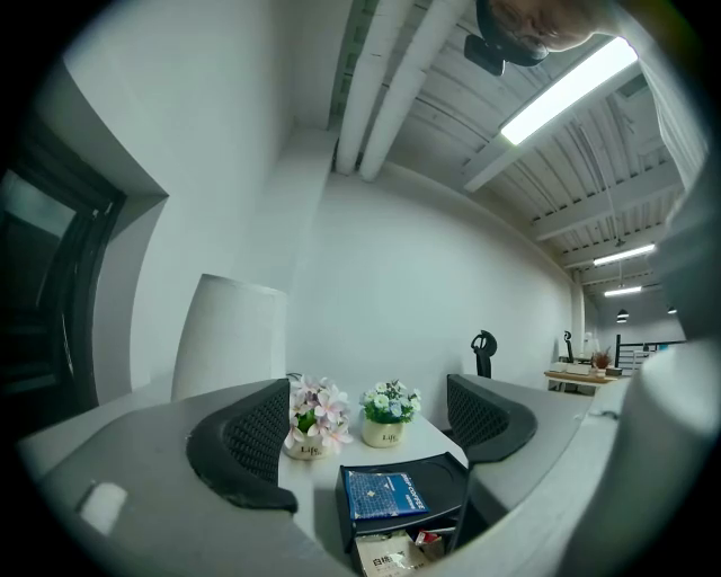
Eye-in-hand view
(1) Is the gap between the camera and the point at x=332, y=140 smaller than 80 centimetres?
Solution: no
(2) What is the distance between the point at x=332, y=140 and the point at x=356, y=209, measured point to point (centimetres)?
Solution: 63.2
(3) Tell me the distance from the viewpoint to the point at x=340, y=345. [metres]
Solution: 1.171
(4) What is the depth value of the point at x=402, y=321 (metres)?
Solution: 1.307
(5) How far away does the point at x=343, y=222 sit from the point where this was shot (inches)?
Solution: 51.1
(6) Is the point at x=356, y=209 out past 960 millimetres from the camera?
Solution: yes
